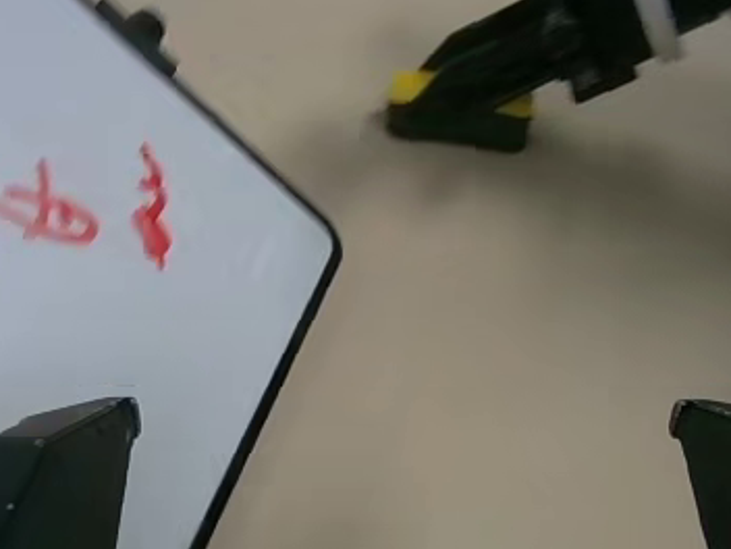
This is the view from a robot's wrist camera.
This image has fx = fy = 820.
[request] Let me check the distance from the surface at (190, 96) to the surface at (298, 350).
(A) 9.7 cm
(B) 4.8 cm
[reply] (A) 9.7 cm
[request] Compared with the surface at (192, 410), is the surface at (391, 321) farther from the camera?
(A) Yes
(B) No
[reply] (A) Yes
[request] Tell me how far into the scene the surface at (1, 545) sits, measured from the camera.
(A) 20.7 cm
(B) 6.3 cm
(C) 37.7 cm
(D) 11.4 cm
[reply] (B) 6.3 cm
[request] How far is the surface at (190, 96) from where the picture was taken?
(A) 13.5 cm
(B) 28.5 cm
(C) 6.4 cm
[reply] (B) 28.5 cm
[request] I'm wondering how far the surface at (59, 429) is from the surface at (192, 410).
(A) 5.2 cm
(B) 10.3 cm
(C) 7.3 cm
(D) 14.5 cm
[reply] (D) 14.5 cm
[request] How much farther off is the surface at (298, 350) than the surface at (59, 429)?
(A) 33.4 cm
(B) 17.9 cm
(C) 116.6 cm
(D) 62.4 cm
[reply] (B) 17.9 cm
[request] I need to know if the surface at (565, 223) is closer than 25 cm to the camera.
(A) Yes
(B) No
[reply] (B) No
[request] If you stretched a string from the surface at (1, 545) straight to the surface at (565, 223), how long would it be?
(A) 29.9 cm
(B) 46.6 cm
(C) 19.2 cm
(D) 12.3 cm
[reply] (A) 29.9 cm
